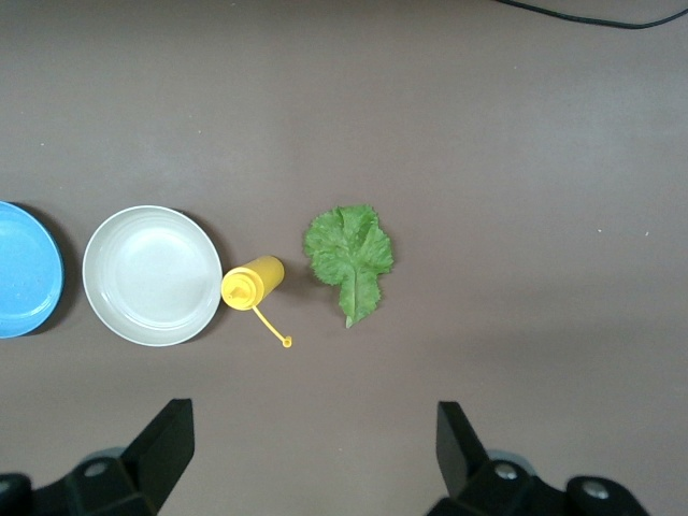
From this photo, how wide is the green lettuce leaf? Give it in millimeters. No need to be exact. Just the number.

107

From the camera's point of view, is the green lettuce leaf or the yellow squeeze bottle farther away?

green lettuce leaf

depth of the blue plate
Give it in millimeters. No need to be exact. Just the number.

589

